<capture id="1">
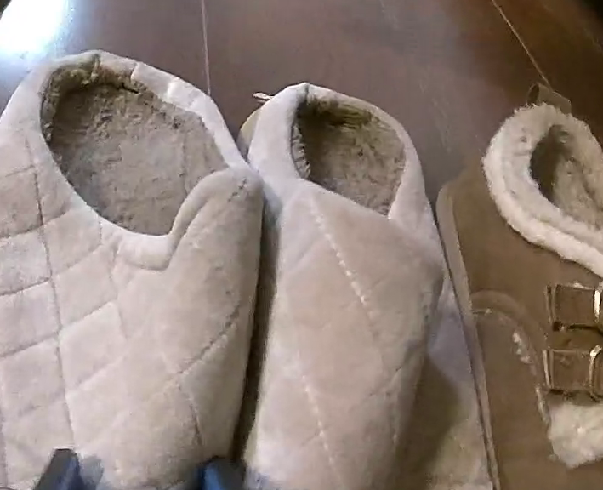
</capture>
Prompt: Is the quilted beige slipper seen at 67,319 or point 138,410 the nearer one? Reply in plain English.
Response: Should be point 138,410.

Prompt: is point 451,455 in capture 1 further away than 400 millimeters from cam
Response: No

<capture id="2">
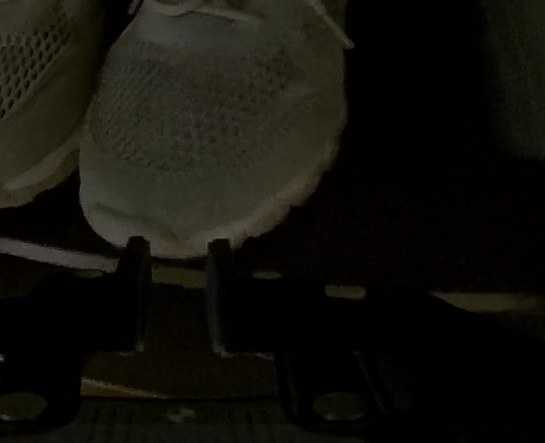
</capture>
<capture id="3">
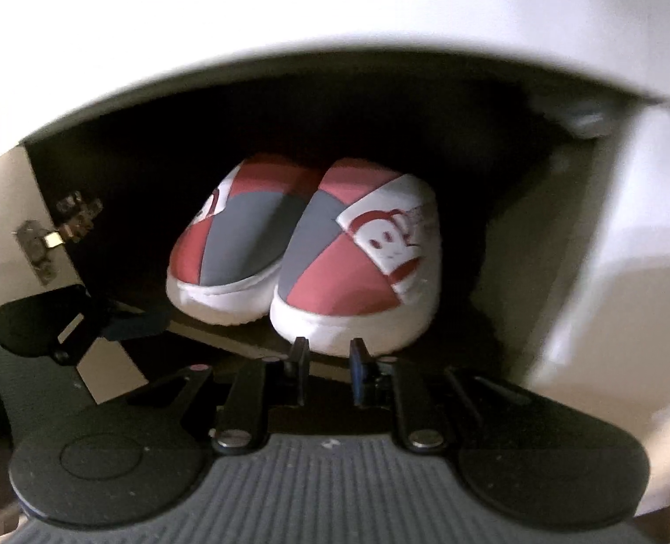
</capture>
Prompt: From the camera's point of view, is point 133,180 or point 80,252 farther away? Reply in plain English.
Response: Point 133,180 lies farther out.

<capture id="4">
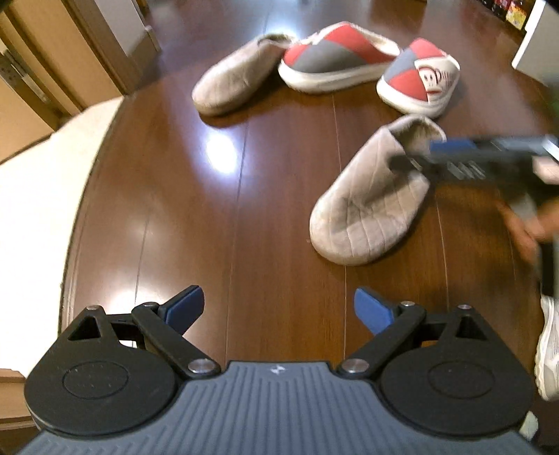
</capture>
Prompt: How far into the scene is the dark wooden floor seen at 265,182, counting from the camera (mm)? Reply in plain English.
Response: I'd say 363 millimeters.

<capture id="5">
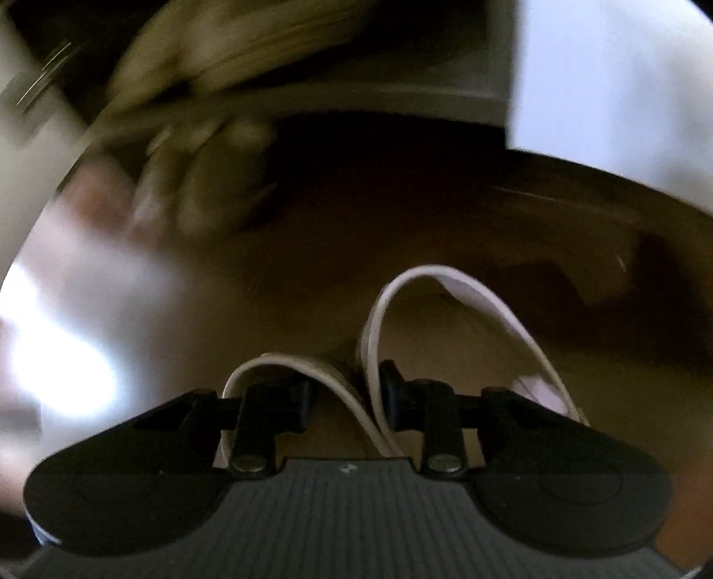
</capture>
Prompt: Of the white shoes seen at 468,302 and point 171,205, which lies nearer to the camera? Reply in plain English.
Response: It looks like the white shoes seen at 468,302 is nearer.

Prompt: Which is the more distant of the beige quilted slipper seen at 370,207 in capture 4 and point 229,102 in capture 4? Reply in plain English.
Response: It would be point 229,102 in capture 4.

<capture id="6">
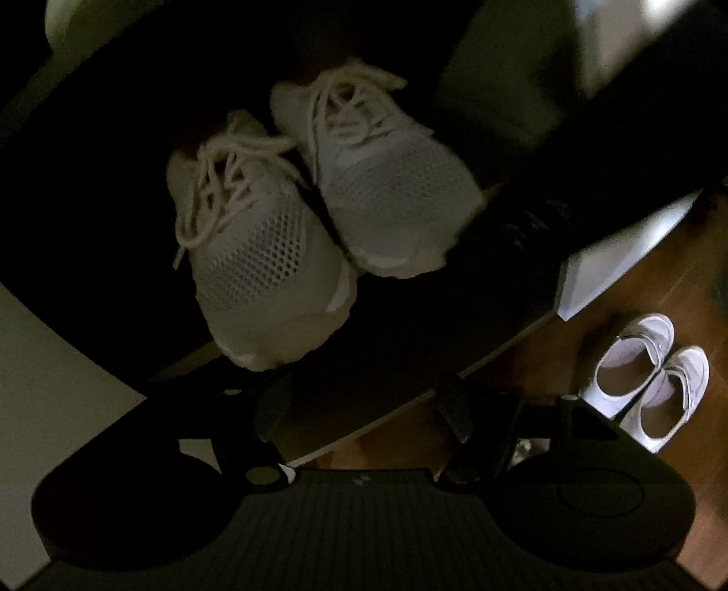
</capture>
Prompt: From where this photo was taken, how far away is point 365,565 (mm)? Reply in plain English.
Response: 39 millimeters or so.

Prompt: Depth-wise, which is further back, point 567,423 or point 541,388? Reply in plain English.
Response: Point 541,388 sits farther back.

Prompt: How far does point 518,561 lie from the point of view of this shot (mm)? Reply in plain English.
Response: 36 millimeters, roughly.

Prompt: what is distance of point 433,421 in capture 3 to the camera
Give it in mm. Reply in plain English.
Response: Its depth is about 62 millimeters.

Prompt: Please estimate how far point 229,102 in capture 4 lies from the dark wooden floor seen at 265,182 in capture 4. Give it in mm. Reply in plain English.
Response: About 161 millimeters.

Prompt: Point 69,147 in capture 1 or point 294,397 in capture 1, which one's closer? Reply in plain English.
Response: That would be point 294,397 in capture 1.

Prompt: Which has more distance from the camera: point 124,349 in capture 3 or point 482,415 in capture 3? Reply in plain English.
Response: Point 124,349 in capture 3 sits farther back.

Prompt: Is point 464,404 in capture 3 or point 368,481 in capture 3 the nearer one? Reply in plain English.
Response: That's point 368,481 in capture 3.

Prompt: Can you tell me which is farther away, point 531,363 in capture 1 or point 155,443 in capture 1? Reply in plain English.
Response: That's point 531,363 in capture 1.

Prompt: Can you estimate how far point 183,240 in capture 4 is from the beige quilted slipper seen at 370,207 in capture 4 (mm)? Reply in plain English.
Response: Just about 249 millimeters.

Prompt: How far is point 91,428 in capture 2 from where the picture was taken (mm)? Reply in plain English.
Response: Somewhere near 57 millimeters.

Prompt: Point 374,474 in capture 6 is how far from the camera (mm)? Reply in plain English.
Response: It's roughly 62 millimeters from the lens.

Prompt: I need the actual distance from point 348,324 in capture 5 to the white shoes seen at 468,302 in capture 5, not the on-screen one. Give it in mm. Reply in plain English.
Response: 77 millimeters or so.

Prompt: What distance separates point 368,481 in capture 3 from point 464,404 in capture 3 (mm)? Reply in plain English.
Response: That's roughly 36 millimeters.

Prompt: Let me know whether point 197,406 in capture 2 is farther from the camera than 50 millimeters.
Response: Yes

